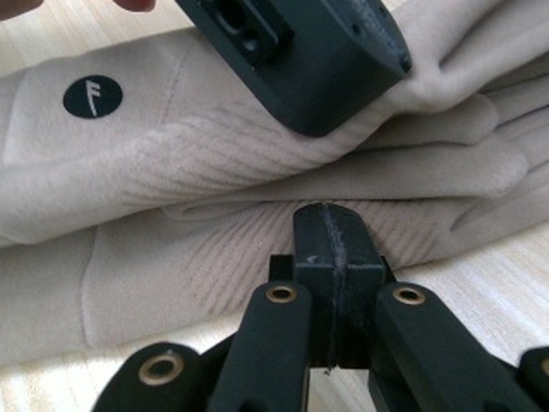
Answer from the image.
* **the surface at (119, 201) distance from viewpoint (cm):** 9.2
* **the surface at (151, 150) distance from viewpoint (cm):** 8.9
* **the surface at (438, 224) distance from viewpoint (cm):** 10.0
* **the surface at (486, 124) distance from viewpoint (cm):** 9.4
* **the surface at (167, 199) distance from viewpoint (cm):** 9.4
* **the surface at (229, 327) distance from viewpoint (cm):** 9.8
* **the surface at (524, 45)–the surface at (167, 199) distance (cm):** 9.2
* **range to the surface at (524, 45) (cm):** 8.4
